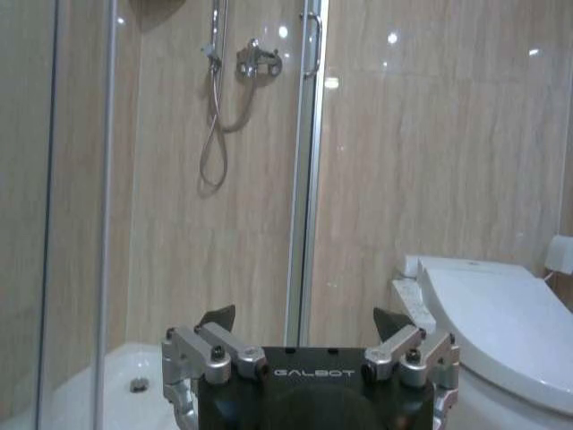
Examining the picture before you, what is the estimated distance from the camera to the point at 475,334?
0.77 m

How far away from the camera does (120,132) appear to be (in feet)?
4.25

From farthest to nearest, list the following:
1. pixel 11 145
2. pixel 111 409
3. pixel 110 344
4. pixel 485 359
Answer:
pixel 110 344 > pixel 111 409 > pixel 11 145 > pixel 485 359

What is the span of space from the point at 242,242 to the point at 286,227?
0.22 metres

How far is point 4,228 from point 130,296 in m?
0.65

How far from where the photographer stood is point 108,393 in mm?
1136

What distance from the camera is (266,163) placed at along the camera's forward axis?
1.38m

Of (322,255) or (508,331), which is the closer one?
(508,331)

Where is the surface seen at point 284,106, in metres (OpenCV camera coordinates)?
(-0.035, -0.387, 1.377)

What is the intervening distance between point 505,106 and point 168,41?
158.7 centimetres

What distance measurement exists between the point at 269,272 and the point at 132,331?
2.297 feet

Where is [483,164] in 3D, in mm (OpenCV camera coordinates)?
(874, -175, 1330)

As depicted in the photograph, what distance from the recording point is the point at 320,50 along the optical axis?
38.12 inches

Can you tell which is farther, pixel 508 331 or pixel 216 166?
pixel 216 166

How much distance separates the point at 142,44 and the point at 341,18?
3.139ft

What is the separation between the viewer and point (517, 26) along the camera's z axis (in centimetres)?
132.2

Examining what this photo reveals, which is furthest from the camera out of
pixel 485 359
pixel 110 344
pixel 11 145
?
pixel 110 344

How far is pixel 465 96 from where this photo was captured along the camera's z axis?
133.6 centimetres

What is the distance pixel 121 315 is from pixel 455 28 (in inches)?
72.88

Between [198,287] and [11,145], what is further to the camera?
[198,287]

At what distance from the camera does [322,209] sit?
135.8 centimetres

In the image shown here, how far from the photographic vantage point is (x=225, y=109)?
1.39 meters

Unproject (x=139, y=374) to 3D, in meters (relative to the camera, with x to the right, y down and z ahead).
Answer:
(-0.665, 0.521, 1.261)
